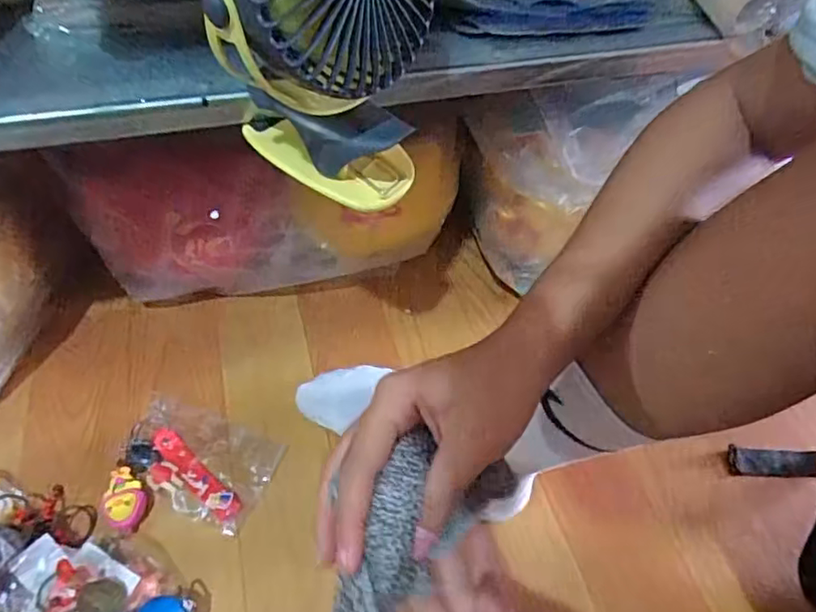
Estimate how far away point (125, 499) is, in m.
0.455
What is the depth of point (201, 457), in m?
0.492
